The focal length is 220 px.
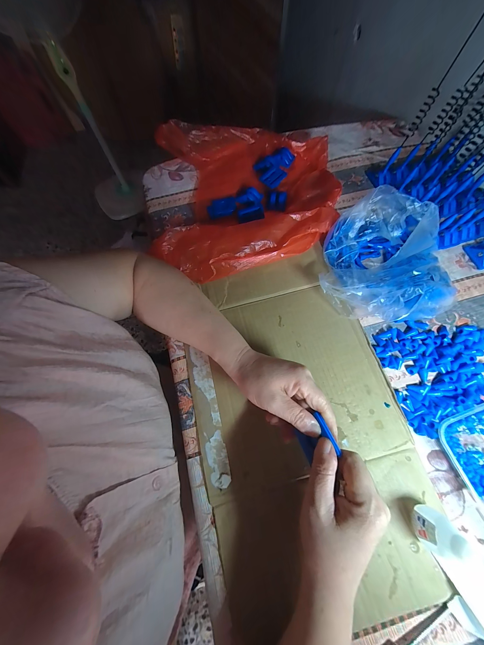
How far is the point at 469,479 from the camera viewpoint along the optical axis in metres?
0.247

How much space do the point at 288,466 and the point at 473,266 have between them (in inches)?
16.84

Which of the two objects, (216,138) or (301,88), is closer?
(216,138)

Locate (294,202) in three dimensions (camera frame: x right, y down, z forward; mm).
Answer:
(95, -220, 407)

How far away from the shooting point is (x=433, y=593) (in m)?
0.224

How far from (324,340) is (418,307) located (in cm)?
13.2

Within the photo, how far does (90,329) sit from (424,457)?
0.397m

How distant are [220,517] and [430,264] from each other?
44.1 centimetres

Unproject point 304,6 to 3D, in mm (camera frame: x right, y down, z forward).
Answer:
(187, -946, 662)

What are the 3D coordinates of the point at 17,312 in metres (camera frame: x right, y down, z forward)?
(-0.162, -0.008, 0.163)

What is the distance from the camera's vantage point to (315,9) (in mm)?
656

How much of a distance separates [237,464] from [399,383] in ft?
0.764

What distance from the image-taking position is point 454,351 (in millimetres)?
300

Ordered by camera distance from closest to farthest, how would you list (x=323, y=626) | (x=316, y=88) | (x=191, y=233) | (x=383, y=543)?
(x=323, y=626)
(x=383, y=543)
(x=191, y=233)
(x=316, y=88)

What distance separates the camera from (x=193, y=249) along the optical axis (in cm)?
34.3

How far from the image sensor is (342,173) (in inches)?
17.57

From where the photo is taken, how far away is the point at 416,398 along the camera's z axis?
0.285m

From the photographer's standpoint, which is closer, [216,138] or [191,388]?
[191,388]

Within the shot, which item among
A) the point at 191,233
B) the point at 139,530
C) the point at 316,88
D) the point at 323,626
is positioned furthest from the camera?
the point at 316,88

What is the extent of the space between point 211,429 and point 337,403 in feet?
0.537

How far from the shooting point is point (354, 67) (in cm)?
68.3

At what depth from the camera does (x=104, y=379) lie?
20.8 cm

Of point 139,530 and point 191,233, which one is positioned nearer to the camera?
point 139,530
